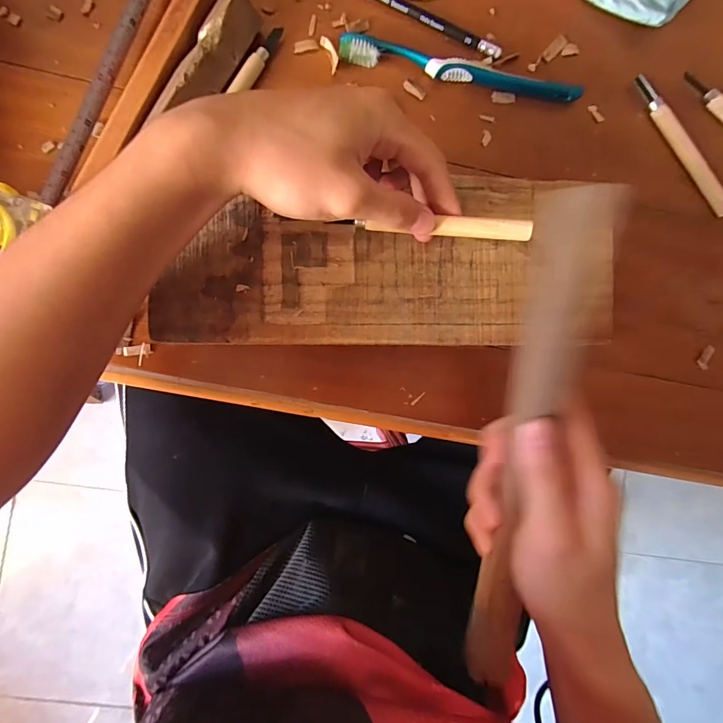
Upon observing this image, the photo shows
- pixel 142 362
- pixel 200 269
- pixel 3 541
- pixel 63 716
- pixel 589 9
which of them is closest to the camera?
pixel 200 269

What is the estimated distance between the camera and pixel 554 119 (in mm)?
318

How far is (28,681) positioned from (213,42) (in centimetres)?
138.6

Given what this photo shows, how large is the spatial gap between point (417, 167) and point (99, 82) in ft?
0.746

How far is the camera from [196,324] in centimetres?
24.9

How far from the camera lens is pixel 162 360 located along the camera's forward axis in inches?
11.19

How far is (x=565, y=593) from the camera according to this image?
22.3 cm

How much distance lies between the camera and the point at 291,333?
0.256m

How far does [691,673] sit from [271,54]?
1.637m

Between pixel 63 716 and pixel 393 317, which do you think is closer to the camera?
pixel 393 317

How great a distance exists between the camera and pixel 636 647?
109.7cm

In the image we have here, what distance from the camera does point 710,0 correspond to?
32.6 cm

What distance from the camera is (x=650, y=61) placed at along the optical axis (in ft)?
1.067

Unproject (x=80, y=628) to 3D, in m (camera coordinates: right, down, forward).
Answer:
(-0.679, 0.638, 0.958)

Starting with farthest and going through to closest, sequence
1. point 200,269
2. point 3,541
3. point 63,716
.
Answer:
point 63,716 > point 3,541 > point 200,269

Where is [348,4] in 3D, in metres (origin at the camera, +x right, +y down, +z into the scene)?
(-0.011, -0.273, 0.292)

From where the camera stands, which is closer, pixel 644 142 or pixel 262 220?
pixel 262 220

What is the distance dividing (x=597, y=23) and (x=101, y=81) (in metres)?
0.379

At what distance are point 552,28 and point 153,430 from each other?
49.3 cm

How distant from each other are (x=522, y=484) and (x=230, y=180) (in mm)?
228

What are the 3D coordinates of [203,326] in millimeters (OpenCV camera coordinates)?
(-102, -23, 249)

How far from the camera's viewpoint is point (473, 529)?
0.275m

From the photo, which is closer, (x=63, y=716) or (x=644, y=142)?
(x=644, y=142)
